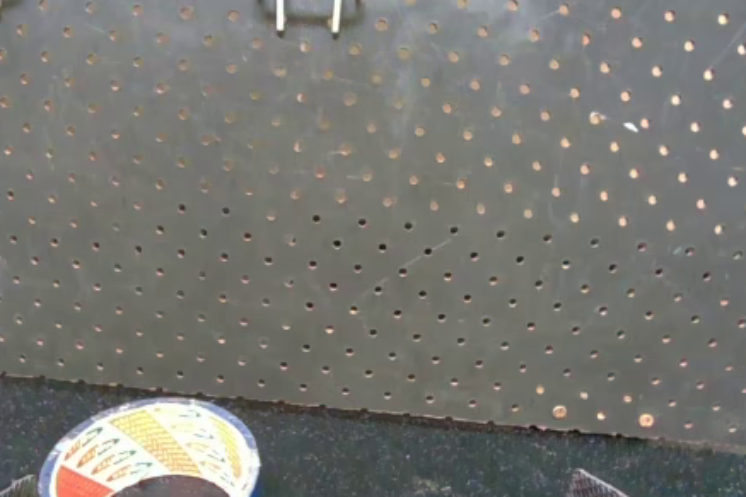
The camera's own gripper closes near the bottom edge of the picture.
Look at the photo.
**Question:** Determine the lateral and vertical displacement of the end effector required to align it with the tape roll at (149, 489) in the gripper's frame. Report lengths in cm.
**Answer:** left by 8.3, down by 14.5

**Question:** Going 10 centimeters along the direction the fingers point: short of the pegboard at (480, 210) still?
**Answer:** yep

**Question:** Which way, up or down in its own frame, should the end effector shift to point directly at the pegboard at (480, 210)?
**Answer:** down

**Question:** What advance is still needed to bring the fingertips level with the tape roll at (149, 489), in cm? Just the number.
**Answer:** 13.6

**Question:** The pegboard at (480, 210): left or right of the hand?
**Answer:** right

